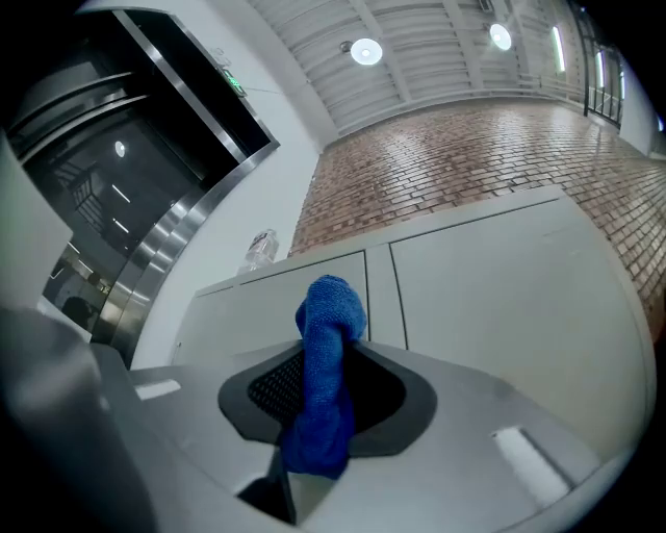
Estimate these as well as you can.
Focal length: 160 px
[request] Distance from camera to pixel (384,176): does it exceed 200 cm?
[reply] no
